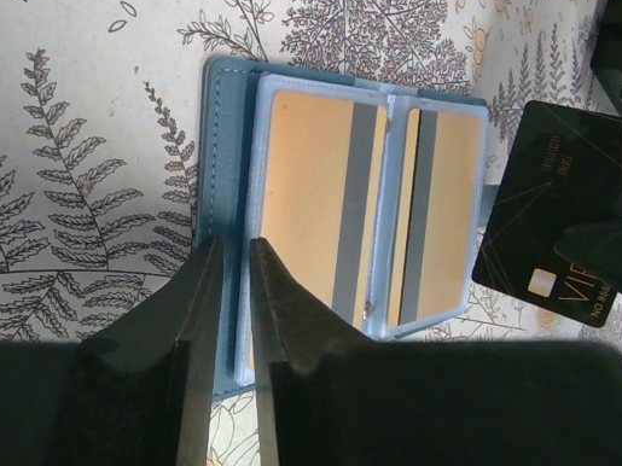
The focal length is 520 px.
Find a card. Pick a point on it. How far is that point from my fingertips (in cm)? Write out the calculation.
Where the fingertips would meet: pixel (236, 247), depth ≈ 14.9 cm
Card: pixel (588, 158), depth ≈ 20.7 cm
Forward = object depth − fingertip depth = 20.7 − 14.9 = 5.8 cm
Right of the fingertips ≈ 14.1 cm
Down from the fingertips ≈ -2.8 cm
Straight-line distance = √(forward² + right² + down²) = √(5.8² + 14.1² + (-2.8)²) = 15.5 cm
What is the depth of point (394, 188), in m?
0.191
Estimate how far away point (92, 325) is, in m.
0.133
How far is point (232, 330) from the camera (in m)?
0.156
